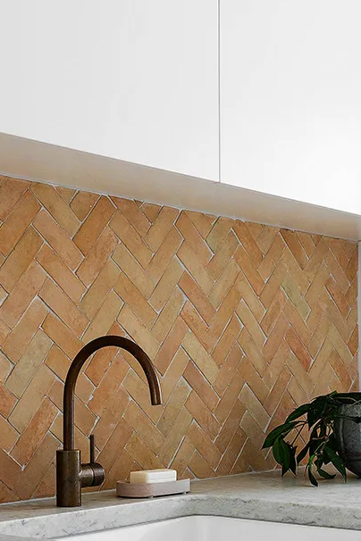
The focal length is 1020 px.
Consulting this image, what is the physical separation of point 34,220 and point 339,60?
0.75 m

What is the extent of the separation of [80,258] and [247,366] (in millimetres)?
602

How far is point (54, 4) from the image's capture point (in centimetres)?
162

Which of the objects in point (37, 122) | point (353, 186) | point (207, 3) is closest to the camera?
point (37, 122)

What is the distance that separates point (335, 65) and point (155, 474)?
0.95 metres

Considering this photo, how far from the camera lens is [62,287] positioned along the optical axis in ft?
6.86

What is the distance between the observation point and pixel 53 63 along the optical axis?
1.61 metres

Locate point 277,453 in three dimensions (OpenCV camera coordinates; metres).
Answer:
(0.22, 0.43, 2.33)

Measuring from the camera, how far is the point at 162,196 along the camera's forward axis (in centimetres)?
222

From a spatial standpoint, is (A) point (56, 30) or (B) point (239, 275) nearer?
(A) point (56, 30)

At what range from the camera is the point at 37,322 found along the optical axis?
2034 mm

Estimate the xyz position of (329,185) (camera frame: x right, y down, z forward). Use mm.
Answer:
(319, -181, 2197)

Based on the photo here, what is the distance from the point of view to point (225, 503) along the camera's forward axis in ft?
6.52

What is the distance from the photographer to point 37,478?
2.01 m

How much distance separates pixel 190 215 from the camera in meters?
2.40

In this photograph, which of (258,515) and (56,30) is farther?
(258,515)

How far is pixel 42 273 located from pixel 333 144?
26.8 inches

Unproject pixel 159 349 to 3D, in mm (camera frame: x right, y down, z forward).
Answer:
(-47, 179, 2296)

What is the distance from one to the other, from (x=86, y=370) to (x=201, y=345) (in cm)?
37

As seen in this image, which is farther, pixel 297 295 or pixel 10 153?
pixel 297 295

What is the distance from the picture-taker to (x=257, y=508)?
194 cm

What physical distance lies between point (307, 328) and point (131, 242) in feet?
2.27

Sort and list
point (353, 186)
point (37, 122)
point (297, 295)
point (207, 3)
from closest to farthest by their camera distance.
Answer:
point (37, 122) < point (207, 3) < point (353, 186) < point (297, 295)
